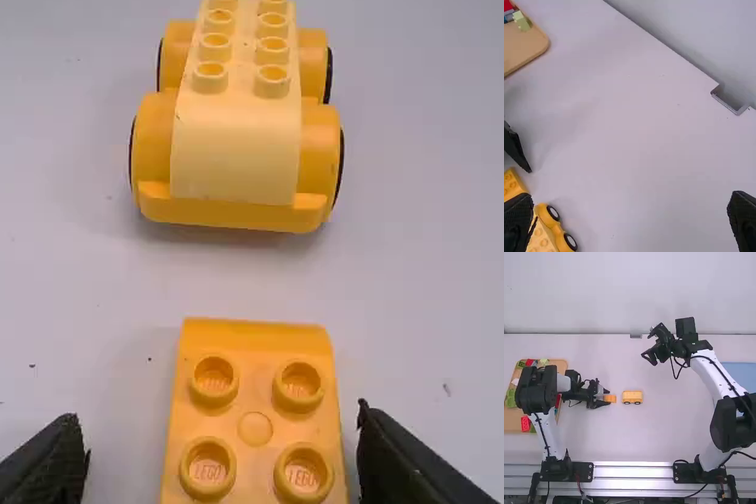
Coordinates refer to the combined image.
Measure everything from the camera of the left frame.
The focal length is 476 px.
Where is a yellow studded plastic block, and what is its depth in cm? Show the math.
Location: (255, 429)
Edge pixels: (168, 436), (340, 436)
Apparent size = 340 - 168 = 172 px
True size ≈ 3.1 cm
Depth = focal length * true size / apparent size = 476 * 3.1 / 172 = 8.6 cm
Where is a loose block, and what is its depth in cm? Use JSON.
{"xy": [255, 493], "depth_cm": 7.9}
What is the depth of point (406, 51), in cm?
22.0
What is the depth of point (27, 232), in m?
0.140
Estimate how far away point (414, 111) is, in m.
0.189
